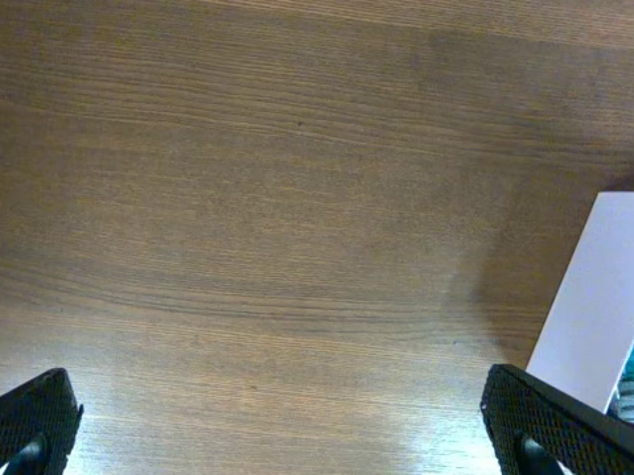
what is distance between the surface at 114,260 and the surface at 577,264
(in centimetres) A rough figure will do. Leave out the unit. 41
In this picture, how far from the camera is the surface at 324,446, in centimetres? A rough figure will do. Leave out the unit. 40
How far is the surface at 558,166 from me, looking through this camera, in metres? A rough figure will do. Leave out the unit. 0.39
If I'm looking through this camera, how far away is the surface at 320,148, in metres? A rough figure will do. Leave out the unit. 0.37
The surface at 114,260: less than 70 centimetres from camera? yes
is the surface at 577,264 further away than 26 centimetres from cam yes
